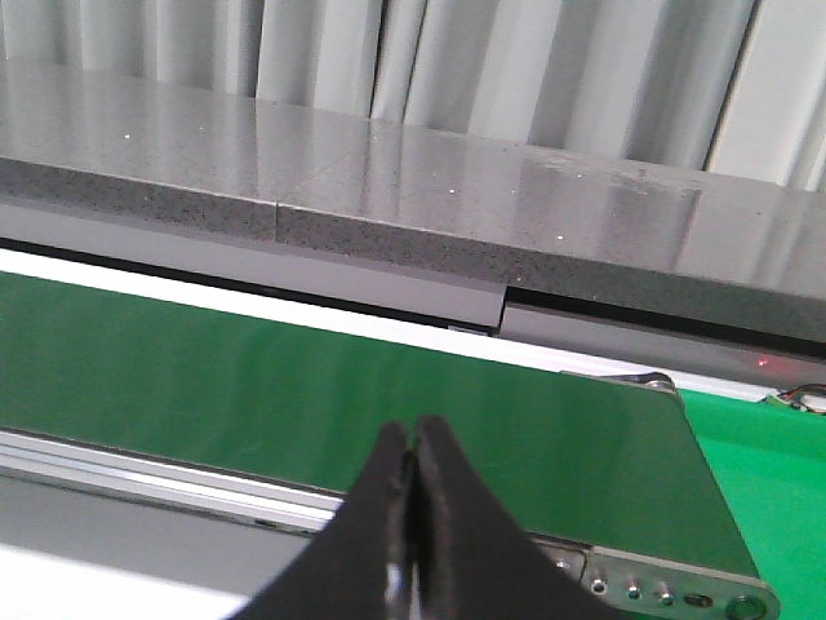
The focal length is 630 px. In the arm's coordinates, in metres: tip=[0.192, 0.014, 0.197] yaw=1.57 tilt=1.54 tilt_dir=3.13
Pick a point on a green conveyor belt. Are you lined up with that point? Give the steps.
Green conveyor belt: pixel (213, 388)
Spot straight below the gripper: below the picture
Error right in the picture ≈ -0.100 m
Error up in the picture ≈ 0.206 m
Picture right, in the arm's axes = (cos(yaw), sin(yaw)) = (cos(1.57), sin(1.57)) = (0.001, 1.000)
Picture up, in the arm's axes = (-sin(yaw), cos(yaw)) = (-1.000, 0.001)
Move = error right × picture right + error up × picture up = -0.100 × (0.001, 1.000) + 0.206 × (-1.000, 0.001) = (-0.206, -0.100) m
New position = tip + move = (0.192, 0.014) + (-0.206, -0.100) = (-0.014, -0.086) m
Distance to move = √((-0.206)² + (-0.100)²) = 0.229 m
Lined up (within 0.02 m)? 0.229 ≥ 0.02, so no
